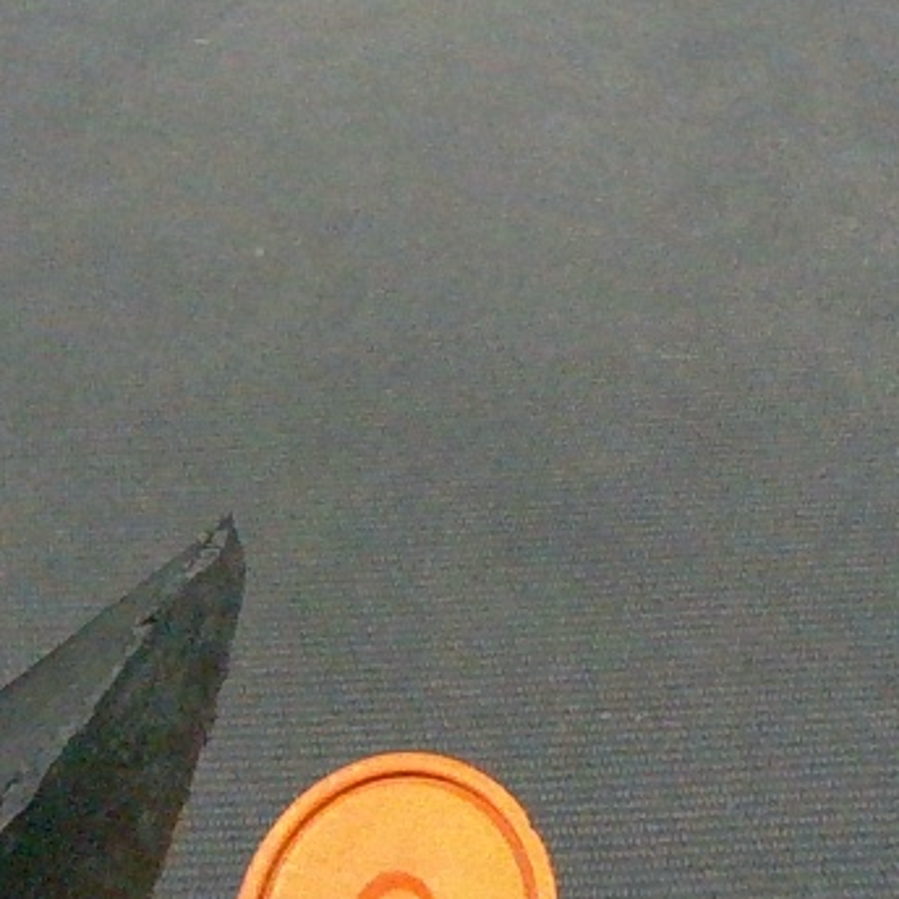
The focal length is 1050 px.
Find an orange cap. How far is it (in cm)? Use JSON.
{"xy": [403, 845], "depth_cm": 15.1}
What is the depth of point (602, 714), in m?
0.24
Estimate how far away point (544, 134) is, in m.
0.41
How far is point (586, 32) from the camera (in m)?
0.46
